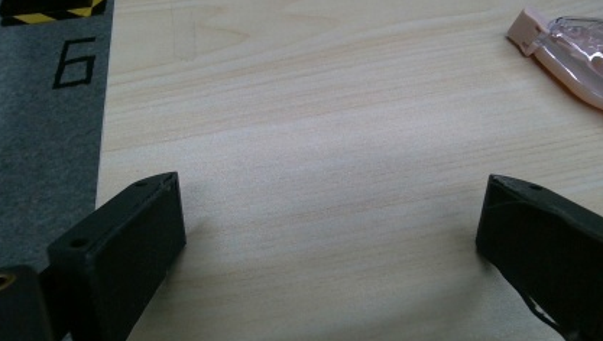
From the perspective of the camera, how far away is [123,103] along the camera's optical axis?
12.4 centimetres

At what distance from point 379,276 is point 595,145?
94 millimetres

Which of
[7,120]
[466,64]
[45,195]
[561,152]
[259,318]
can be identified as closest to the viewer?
[259,318]

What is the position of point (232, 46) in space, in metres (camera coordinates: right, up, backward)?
(-0.031, 0.055, -0.138)

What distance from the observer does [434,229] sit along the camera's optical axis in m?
0.10

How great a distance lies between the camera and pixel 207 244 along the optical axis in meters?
0.10

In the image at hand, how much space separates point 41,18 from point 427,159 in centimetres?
119.9

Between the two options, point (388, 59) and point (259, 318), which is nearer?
point (259, 318)

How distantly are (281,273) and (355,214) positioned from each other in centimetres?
2.9

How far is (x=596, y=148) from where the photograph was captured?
11.1 centimetres

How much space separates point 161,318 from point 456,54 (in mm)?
147

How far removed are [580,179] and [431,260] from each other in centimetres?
6.2

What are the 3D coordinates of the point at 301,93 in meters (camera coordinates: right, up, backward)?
(0.000, 0.031, -0.125)

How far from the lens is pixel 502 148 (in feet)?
0.37

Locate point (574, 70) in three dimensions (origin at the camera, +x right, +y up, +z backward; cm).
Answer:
(10.5, 3.8, -11.9)

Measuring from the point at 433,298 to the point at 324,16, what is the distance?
0.414 ft

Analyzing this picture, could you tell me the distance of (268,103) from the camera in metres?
0.12

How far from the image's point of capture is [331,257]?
3.71 inches

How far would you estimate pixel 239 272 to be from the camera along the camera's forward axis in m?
0.09

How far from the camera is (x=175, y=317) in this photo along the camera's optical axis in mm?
87

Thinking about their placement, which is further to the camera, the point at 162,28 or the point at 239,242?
the point at 162,28

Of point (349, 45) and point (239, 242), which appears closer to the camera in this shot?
point (239, 242)

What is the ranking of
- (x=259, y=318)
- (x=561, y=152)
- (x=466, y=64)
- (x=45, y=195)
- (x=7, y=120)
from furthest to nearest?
(x=7, y=120)
(x=45, y=195)
(x=466, y=64)
(x=561, y=152)
(x=259, y=318)
